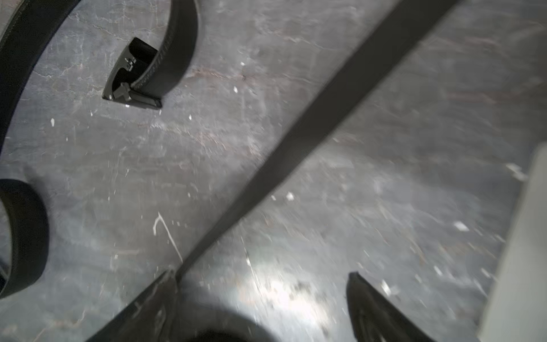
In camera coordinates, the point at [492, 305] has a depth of 15.2 centimetres.
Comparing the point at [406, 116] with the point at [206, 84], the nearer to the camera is the point at [406, 116].
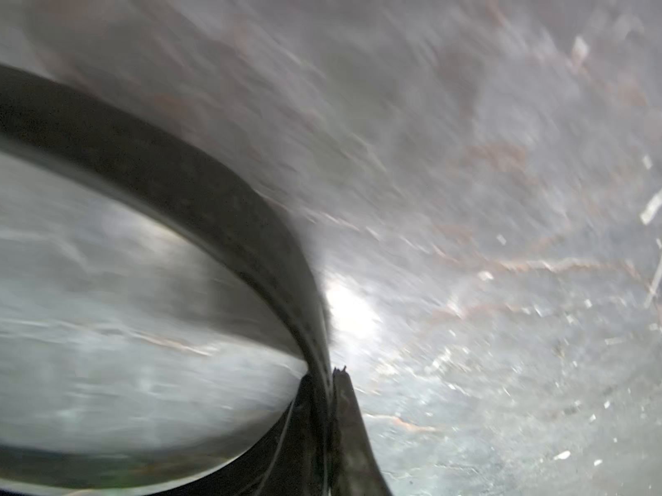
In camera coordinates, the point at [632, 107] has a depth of 8.7 centimetres.
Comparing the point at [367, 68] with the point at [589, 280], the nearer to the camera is the point at [367, 68].
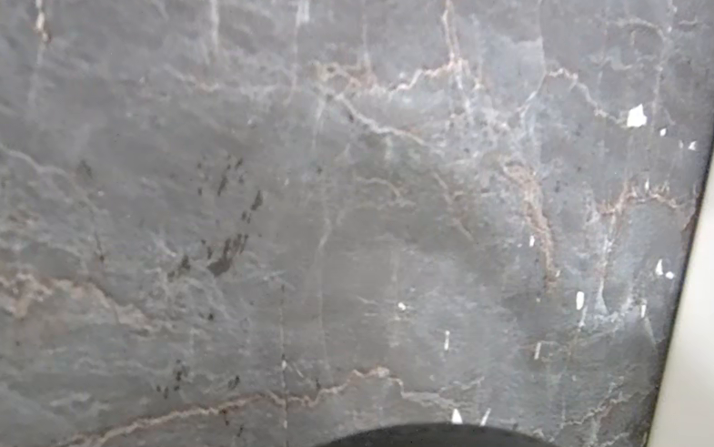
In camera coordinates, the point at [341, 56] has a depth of 10.3 centimetres.
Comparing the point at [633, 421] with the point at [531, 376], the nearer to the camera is the point at [531, 376].
